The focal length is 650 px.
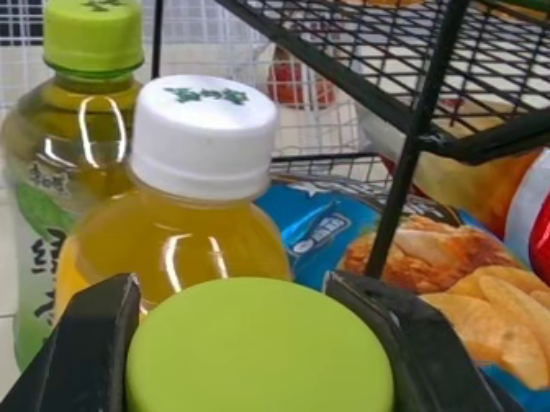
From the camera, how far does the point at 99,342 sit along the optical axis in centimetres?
7.0

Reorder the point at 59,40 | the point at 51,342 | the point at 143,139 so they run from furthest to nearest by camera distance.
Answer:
1. the point at 59,40
2. the point at 143,139
3. the point at 51,342

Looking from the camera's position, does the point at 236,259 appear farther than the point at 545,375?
No

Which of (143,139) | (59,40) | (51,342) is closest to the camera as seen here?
(51,342)

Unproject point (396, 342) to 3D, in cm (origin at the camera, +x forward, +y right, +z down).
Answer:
(7.7, 1.4, 1.6)

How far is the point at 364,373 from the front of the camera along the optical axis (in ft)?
0.24

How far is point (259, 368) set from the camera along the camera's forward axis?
0.238 ft

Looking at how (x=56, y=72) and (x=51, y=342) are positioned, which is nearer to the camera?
(x=51, y=342)

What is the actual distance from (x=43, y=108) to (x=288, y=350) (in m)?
0.15

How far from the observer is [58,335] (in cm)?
7.1

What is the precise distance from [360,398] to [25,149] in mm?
158

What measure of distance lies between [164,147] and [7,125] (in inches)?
4.36

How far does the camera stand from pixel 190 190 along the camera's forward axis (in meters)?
0.12

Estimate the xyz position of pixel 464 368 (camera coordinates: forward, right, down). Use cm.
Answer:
(7.2, 2.0, 1.8)

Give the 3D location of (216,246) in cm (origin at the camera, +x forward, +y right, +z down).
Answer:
(13.0, -1.2, 0.8)

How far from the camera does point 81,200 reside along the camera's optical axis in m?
0.19

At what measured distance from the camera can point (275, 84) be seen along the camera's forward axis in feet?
1.76

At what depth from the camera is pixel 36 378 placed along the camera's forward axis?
0.217 feet

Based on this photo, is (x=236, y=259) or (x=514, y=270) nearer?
(x=236, y=259)

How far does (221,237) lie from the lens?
5.13 inches

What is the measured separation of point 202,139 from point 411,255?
0.13 metres

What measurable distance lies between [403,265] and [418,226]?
2.7 centimetres
